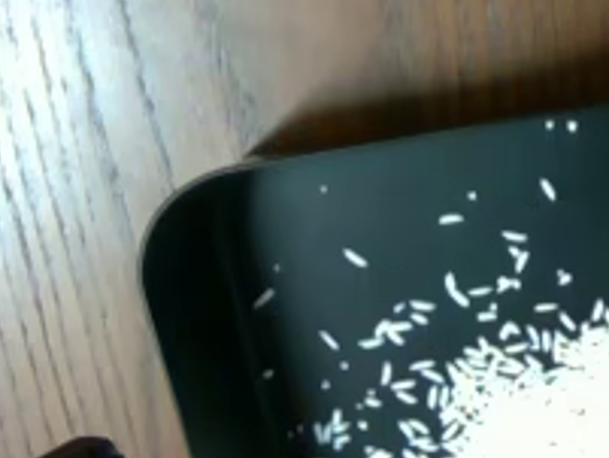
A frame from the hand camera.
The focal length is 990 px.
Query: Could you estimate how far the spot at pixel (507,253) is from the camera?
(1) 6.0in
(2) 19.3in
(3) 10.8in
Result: (3)
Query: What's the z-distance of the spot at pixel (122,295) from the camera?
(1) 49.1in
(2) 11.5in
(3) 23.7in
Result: (2)
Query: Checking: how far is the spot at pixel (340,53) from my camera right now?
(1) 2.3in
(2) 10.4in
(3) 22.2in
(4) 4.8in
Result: (2)
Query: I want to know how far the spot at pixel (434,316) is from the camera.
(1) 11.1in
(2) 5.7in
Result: (1)
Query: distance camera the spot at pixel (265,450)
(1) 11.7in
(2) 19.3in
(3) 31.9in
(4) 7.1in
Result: (1)
